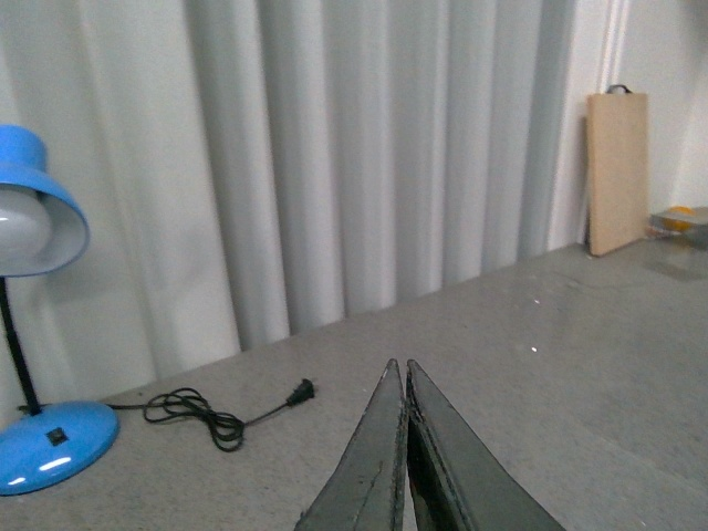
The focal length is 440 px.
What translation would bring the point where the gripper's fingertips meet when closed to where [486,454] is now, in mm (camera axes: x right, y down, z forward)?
(14, 8, -28)

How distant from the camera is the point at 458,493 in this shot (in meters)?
0.06

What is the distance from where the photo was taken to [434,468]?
0.241 feet

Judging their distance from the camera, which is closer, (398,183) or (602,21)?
(398,183)

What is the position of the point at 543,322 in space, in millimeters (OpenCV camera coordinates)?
(340, 93, 792)

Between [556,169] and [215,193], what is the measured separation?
30.33 inches

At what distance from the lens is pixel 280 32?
613 mm

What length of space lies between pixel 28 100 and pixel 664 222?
1408 millimetres

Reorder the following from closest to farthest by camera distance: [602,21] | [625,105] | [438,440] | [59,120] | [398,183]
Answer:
1. [438,440]
2. [59,120]
3. [398,183]
4. [602,21]
5. [625,105]

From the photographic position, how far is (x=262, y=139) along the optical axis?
0.63 m

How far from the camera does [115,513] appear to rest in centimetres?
42.1

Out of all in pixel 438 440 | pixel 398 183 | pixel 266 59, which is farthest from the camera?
pixel 398 183

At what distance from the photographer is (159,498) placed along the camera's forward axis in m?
0.44

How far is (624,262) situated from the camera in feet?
3.57

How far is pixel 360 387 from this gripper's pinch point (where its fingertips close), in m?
0.53

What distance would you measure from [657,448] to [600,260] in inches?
28.18

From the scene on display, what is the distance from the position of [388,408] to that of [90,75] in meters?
0.59

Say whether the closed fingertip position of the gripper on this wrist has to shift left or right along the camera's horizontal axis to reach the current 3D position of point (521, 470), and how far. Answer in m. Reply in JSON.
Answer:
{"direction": "right", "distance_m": 0.169}

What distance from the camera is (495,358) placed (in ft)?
2.22

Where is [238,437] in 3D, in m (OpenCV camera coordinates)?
(-0.137, 0.196, 0.514)

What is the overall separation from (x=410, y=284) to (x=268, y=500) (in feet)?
1.79

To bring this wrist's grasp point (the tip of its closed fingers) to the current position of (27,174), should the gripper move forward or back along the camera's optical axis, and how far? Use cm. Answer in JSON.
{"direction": "forward", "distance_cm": 24.0}

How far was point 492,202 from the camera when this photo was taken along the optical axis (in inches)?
37.94

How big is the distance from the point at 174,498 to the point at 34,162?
34.2 centimetres

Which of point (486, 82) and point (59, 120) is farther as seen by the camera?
point (486, 82)

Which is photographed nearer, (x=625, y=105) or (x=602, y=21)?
(x=602, y=21)

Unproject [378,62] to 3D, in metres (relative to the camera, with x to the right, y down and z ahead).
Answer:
(0.037, -0.326, 0.686)
